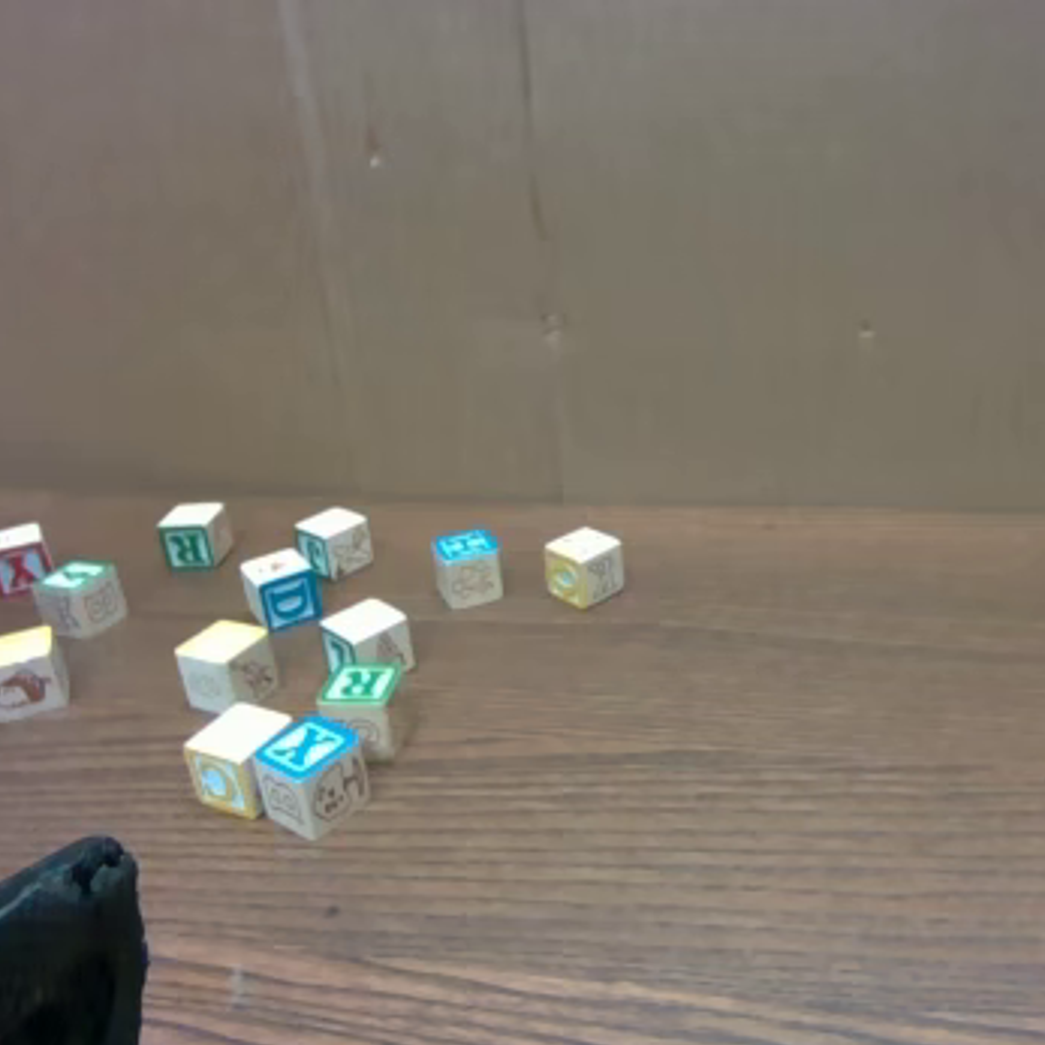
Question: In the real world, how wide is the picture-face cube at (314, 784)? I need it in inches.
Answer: 1.7

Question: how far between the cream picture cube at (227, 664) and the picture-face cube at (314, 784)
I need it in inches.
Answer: 4.0

